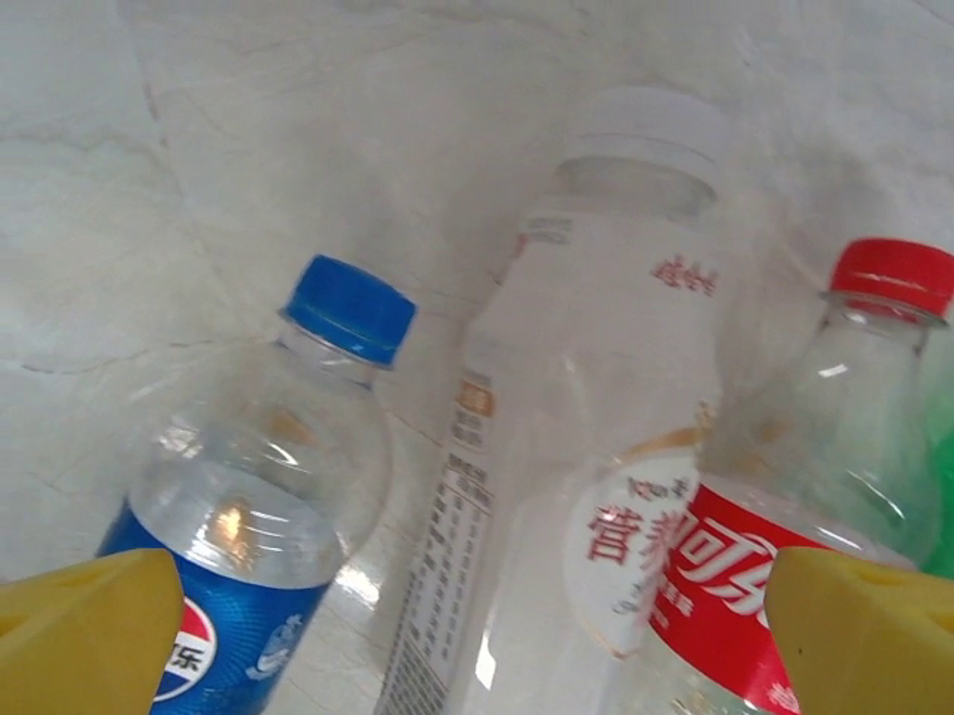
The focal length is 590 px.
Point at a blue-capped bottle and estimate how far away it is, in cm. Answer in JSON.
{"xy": [263, 483], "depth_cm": 13.9}
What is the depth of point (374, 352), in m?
0.145
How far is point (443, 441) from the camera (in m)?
0.189
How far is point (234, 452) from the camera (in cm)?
14.0
